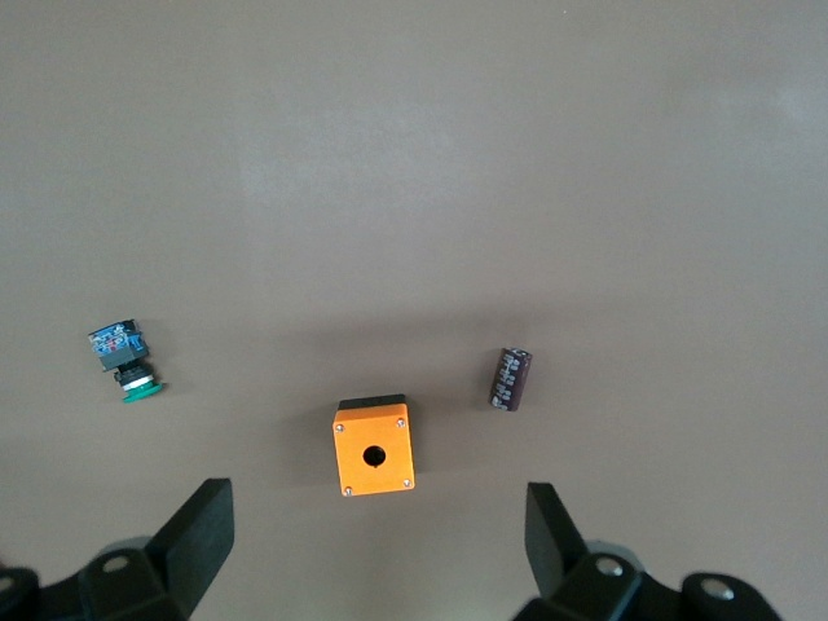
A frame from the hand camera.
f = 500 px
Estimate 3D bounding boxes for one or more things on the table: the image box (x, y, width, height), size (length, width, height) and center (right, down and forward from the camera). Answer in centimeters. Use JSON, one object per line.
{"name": "orange box", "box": [332, 395, 83, 102], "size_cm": [8.3, 7.2, 6.4], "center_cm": [-4.0, 13.2, 51.4]}
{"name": "black cylindrical capacitor", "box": [489, 348, 43, 63], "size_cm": [6.4, 2.8, 2.8], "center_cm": [10.0, 7.0, 52.7]}

